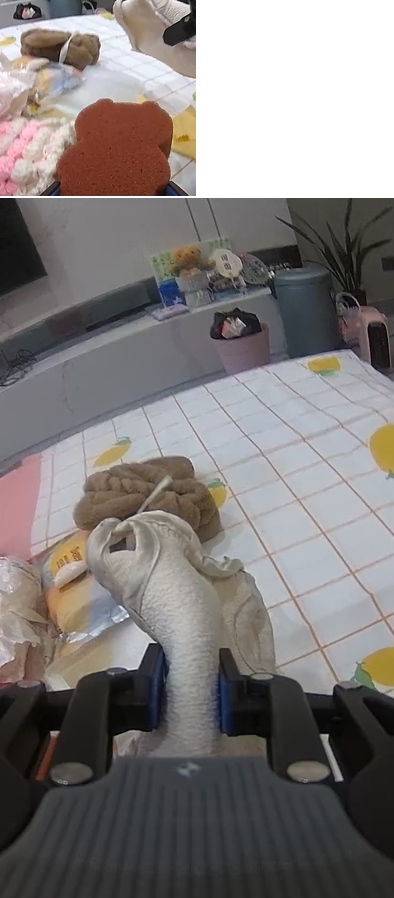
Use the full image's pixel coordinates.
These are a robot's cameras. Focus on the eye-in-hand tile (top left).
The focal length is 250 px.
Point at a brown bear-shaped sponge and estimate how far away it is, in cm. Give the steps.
Pixel: (115, 168)
Endpoints: (56, 169), (170, 175)
Size in the image = √((170 − 56)² + (175 − 169)²) = 114 px
True size ≈ 6.1 cm
Distance = focal length × true size / size in the image = 250 × 6.1 / 114 = 13.4 cm
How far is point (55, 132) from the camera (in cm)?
22.2
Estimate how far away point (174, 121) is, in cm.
27.1
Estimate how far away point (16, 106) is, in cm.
23.8
